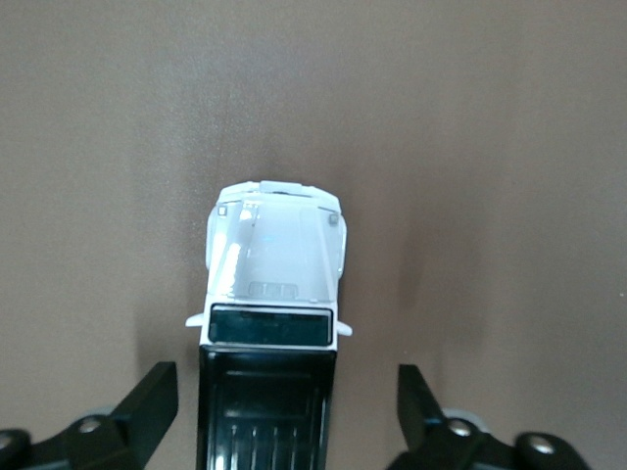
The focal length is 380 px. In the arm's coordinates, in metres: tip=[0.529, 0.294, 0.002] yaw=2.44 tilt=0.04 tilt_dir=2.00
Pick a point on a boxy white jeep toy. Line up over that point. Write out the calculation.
Boxy white jeep toy: at (272, 293)
Where the gripper would land: (290, 374)
Gap right in the picture ≈ -0.004 m
Gap up in the picture ≈ 0.044 m
Picture right, in the arm's axes = (cos(yaw), sin(yaw)) = (cos(2.44), sin(2.44)) = (-0.764, 0.645)
Picture up, in the arm's axes = (-sin(yaw), cos(yaw)) = (-0.645, -0.764)
Move = gap right × picture right + gap up × picture up = -0.004 × (-0.764, 0.645) + 0.044 × (-0.645, -0.764) = (-0.025, -0.036) m
Target = tip + move = (0.529, 0.294) + (-0.025, -0.036) = (0.504, 0.258) m
Length of the move = √((-0.025)² + (-0.036)²) = 0.044 m
Already lined up (within 0.02 m)? 0.044 ≥ 0.02, so no
